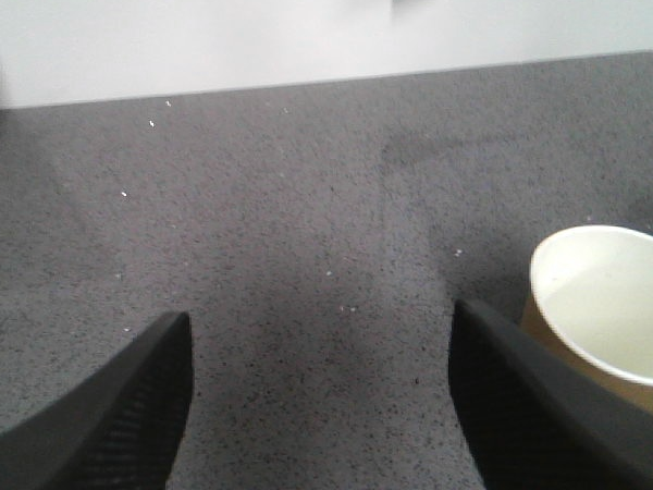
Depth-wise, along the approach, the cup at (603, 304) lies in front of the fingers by 17.1 cm.
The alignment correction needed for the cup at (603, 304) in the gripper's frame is 16.9 cm right and 10.0 cm down.
